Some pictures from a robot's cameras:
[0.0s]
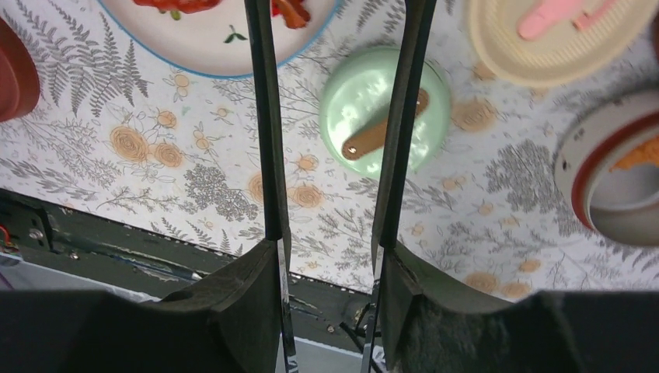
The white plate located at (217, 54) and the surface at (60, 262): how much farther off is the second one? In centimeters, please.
roughly 18.2 centimeters

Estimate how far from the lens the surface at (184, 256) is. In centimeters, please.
roughly 41.6 centimeters

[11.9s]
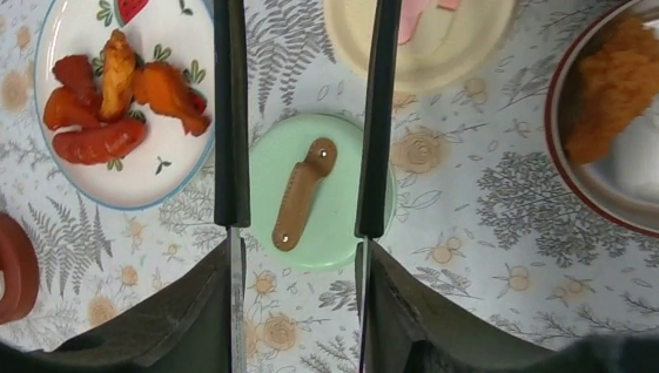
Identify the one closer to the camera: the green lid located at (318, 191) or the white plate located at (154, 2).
the green lid

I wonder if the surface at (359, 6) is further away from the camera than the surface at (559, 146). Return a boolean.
true

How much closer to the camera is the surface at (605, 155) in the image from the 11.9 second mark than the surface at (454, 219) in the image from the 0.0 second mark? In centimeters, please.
7.0 centimeters

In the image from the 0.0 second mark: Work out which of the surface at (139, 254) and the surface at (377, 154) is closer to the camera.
the surface at (377, 154)

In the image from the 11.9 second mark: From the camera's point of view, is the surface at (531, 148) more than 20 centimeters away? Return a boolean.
true

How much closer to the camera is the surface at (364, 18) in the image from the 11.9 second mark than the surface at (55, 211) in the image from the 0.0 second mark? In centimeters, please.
8.6 centimeters

